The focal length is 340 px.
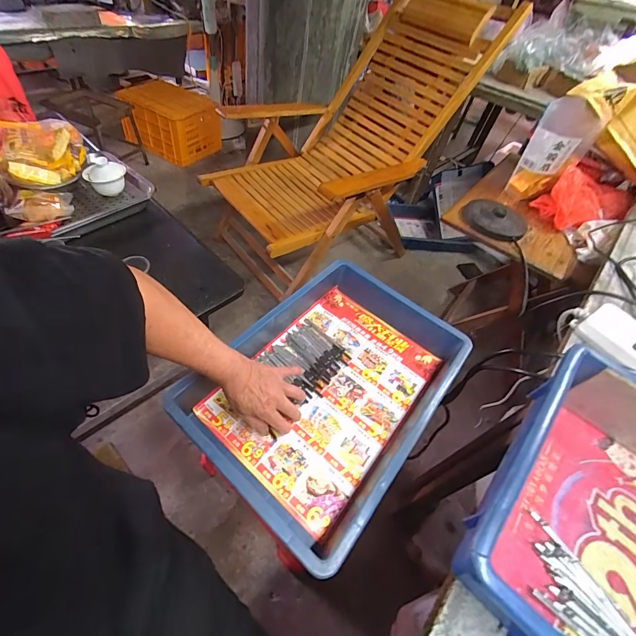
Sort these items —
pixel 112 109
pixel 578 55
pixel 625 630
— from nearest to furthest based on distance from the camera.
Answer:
pixel 625 630 < pixel 578 55 < pixel 112 109

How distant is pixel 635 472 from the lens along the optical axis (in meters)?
0.39

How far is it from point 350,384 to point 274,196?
83.8 cm

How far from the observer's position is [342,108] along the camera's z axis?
126.8 cm

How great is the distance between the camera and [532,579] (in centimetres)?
31.1

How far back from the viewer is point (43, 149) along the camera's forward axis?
2.022 feet

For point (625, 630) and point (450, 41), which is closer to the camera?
point (625, 630)

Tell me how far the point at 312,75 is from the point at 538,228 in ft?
3.23

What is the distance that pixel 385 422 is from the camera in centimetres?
56.0

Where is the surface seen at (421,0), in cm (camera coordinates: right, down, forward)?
(30.6, -95.2, 98.6)

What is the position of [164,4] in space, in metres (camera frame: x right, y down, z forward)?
(-0.780, -1.588, 1.554)

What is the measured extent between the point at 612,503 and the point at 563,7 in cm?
158.1

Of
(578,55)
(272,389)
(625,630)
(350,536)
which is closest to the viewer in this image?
(625,630)

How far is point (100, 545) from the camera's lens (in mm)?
247

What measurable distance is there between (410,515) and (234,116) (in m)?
1.27

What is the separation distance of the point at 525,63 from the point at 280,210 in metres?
0.97

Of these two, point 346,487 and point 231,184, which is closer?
point 346,487

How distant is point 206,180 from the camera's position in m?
1.14

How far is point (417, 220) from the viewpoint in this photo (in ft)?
5.55

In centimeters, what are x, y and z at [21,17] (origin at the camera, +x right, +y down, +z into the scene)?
(-122.7, -123.9, 121.9)

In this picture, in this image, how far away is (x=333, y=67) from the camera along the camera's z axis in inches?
48.68

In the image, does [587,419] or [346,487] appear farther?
[346,487]

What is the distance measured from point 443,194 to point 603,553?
5.281 ft
